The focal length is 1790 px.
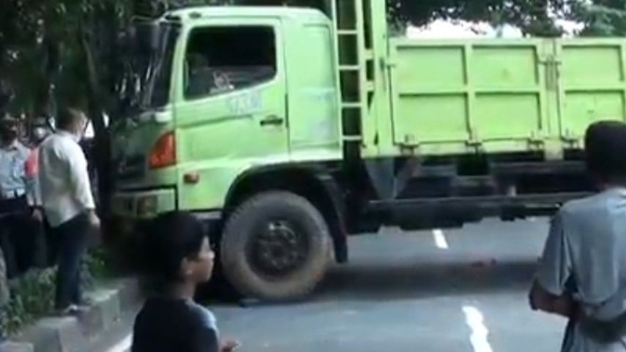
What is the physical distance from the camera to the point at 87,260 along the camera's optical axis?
1786cm

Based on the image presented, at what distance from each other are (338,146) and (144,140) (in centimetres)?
182

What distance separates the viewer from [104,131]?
20648 millimetres

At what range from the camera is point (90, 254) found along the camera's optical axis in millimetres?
19007

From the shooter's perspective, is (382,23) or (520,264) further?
(520,264)

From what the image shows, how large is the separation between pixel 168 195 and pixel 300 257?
1386 millimetres

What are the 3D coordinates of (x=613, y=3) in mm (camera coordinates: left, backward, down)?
(-4899, -29138, -2820)

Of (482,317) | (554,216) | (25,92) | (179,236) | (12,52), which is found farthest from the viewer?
(25,92)

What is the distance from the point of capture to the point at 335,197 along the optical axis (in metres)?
17.2

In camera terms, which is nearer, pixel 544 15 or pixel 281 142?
pixel 281 142

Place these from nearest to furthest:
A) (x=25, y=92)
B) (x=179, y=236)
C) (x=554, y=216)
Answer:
(x=179, y=236), (x=554, y=216), (x=25, y=92)

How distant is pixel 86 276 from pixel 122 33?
13.8 feet

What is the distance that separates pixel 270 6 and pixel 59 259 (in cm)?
456

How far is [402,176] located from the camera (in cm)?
1725

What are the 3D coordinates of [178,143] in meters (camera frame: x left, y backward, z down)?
(1.23, -16.41, -0.29)

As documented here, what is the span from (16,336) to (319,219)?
4694mm

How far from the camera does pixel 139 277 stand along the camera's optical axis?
5.45 m

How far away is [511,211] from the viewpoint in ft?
58.3

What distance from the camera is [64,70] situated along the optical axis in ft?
77.6

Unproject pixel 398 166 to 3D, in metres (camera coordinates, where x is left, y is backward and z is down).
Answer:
(-0.82, -17.20, -0.09)

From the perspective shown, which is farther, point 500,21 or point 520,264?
point 500,21

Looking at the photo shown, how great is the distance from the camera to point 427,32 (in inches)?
1075

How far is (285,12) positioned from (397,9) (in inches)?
399
